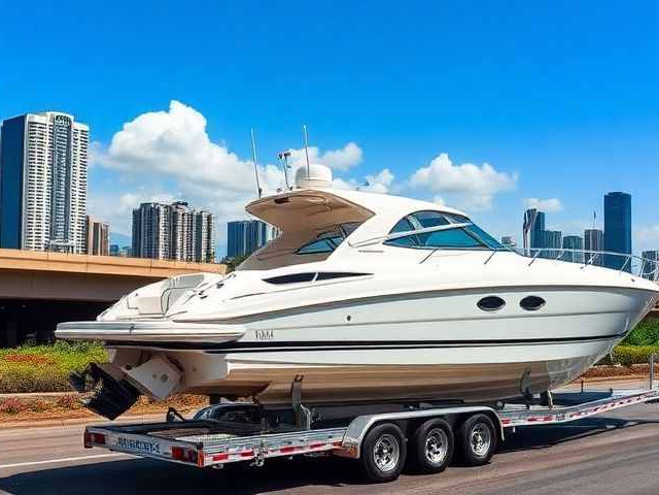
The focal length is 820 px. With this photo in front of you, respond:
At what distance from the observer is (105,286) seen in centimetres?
3855

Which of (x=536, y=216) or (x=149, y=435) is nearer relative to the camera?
(x=149, y=435)

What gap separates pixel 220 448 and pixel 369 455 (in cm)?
185

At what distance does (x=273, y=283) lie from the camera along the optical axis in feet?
29.9

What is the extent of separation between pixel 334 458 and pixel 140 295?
3481 mm

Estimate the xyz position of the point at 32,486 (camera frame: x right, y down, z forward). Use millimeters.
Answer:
(-3354, 2693, 9392)

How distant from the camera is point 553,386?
1243 centimetres

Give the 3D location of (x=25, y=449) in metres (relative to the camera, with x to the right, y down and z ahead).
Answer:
(-4.63, 3.06, 12.65)

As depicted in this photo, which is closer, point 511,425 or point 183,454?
point 183,454

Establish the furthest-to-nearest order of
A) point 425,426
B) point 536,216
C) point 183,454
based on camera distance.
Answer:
point 536,216
point 425,426
point 183,454

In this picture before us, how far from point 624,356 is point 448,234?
23.3 metres

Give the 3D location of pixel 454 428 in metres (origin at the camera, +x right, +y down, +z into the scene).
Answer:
(1.58, 2.28, 10.36)

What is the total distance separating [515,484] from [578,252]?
169 inches

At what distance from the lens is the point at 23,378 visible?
57.6 feet

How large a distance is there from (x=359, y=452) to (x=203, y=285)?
2.53 metres

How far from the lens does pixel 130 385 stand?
9608 mm

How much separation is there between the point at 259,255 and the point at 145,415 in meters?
7.19

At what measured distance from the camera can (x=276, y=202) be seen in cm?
1117

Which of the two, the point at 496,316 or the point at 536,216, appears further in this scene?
the point at 536,216

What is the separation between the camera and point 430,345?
10.0 m

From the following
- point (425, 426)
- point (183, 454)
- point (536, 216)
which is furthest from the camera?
point (536, 216)

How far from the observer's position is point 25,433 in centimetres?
1505

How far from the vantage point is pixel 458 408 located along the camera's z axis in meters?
10.2
